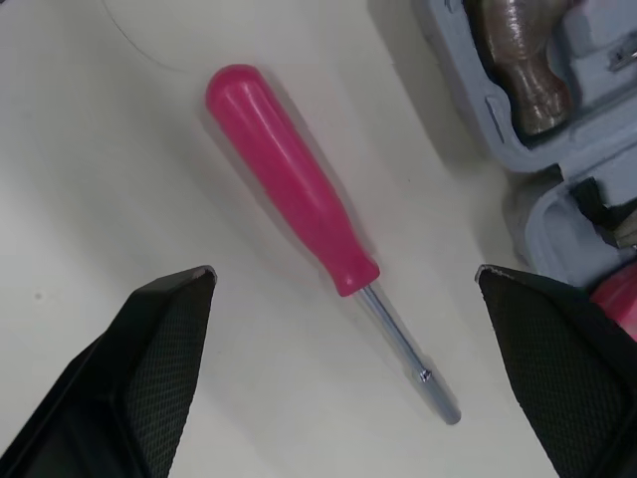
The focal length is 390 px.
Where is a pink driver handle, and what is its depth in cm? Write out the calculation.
Pixel: (242, 102)
Edges: (220, 70), (364, 286)
Apparent span = √((364 - 220)² + (286 - 70)²) = 260 px
Actual span ≈ 8.4 cm
Depth = focal length · actual span / apparent span = 390 · 8.4 / 260 = 12.6 cm
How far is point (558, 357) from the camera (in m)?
0.070
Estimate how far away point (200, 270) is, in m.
0.095
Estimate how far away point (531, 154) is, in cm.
11.9
